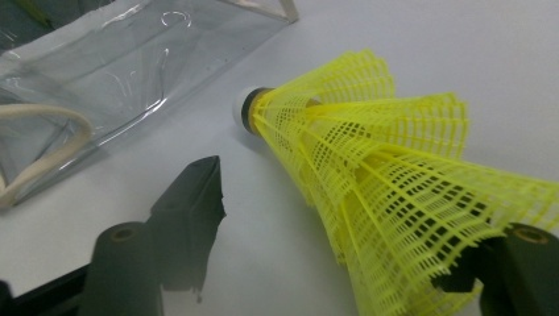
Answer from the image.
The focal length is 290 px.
(1) Judging from the image, how far is pixel (45, 153) from pixel (161, 204)? Report lengths in inches. Leave out the unit.
Solution: 6
(2) Distance from camera: which is greater, pixel (472, 256) or pixel (45, 153)?
Solution: pixel (45, 153)
(3) Let me check the distance from pixel (549, 121) to pixel (369, 37). Report lengths in inches. Leave out the unit.
Solution: 5
(4) Now find how far pixel (537, 80) is from pixel (313, 220). Report lengths in inches. Leave out the unit.
Solution: 6
